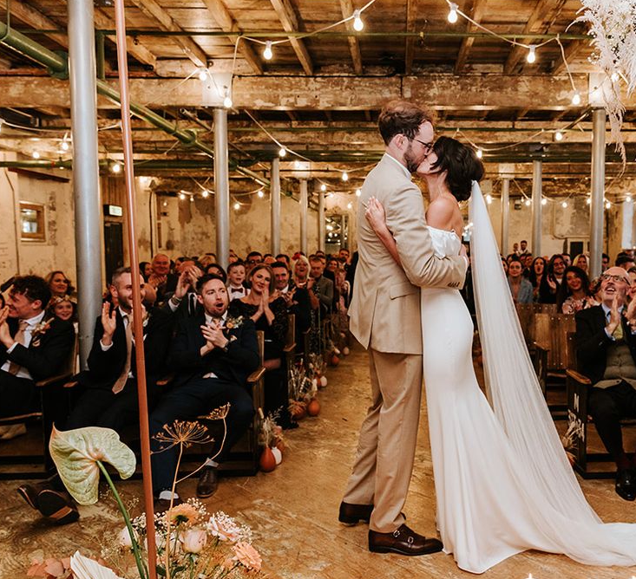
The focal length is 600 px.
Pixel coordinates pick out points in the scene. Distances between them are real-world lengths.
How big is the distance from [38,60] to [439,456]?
391 cm

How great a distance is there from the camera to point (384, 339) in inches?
101

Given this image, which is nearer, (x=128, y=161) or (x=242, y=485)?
(x=128, y=161)

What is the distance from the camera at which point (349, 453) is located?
3.96m

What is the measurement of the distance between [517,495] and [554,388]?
10.2 feet

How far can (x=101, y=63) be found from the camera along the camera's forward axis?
520 cm

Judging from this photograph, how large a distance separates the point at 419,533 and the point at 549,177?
1479 cm

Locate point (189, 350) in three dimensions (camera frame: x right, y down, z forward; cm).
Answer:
(-79, 37, 367)

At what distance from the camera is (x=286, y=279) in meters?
6.20

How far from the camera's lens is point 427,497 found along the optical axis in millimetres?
3255

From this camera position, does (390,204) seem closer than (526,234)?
Yes

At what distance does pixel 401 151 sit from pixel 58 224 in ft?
35.2

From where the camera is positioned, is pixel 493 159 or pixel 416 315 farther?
pixel 493 159

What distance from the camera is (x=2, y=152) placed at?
10.1 metres

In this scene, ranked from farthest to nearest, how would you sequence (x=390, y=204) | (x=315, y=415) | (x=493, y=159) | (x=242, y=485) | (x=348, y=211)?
(x=348, y=211) > (x=493, y=159) > (x=315, y=415) > (x=242, y=485) > (x=390, y=204)

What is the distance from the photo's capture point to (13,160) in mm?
10278

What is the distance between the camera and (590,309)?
12.4 feet

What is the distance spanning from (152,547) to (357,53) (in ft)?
20.0

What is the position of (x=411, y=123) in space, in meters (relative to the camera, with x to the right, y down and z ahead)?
(0.40, -0.71, 2.57)

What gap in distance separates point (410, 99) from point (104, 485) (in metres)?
5.48

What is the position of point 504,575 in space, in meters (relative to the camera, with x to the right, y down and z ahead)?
(0.76, 1.17, 2.44)

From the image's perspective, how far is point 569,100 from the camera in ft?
23.0

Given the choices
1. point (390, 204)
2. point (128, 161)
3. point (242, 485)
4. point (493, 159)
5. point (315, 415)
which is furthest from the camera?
point (493, 159)
